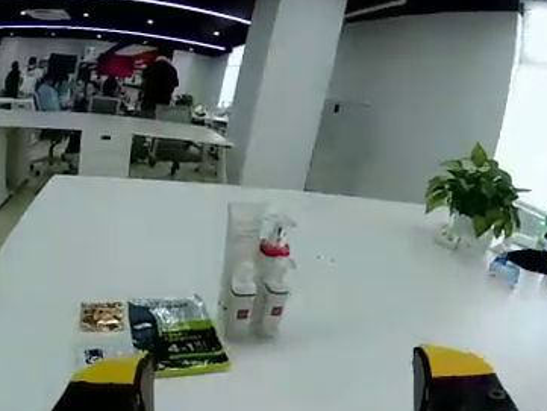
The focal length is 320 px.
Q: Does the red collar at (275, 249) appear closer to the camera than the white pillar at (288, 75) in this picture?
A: yes
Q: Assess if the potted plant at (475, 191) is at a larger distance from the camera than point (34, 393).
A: yes
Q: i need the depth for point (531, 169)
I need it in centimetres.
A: 182.7 cm
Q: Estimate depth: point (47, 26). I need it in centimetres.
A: 411.1 cm
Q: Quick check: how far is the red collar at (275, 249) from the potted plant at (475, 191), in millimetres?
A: 854 mm
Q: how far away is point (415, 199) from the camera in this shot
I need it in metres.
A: 2.732 m
